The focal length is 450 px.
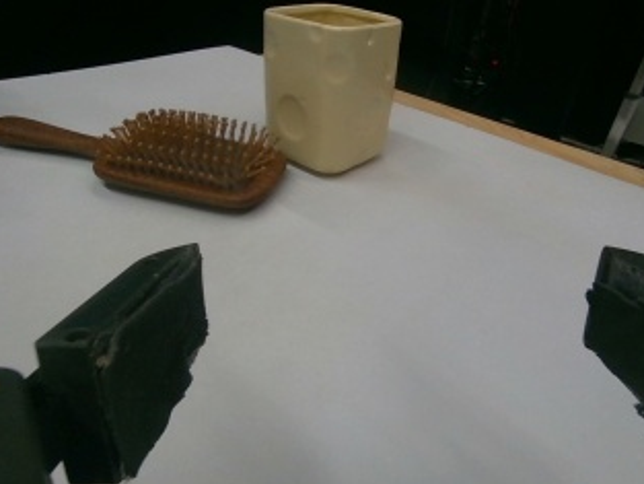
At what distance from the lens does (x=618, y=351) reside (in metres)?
0.08

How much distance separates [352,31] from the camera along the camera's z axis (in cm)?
28.7

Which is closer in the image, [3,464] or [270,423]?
[3,464]

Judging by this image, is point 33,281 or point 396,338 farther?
point 33,281

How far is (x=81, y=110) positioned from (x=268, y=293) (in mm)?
316

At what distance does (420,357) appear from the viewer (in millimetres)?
211

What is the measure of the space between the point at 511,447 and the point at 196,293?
0.15m

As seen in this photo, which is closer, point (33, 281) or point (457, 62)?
point (33, 281)

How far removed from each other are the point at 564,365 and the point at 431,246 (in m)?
0.11

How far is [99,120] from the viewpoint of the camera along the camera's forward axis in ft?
1.38

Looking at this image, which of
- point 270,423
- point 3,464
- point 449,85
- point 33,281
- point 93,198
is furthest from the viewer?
point 449,85

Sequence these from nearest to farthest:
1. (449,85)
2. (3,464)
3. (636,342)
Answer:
(3,464) < (636,342) < (449,85)

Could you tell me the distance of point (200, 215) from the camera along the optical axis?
30.2 centimetres

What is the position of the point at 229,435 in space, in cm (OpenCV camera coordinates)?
(-3.6, 7.6, 17.7)

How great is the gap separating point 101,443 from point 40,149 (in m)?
0.38

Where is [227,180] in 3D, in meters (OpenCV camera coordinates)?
(-0.061, -0.040, 0.296)

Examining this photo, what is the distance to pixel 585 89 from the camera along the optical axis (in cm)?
151.1

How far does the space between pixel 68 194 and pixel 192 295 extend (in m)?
0.28

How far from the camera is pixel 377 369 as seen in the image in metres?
0.20

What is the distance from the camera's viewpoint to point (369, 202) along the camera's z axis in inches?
12.79

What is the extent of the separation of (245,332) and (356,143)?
18.3cm

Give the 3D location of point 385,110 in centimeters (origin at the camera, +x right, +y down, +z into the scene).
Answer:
(5.1, -10.4, 34.9)

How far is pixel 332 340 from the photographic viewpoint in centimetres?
21.8
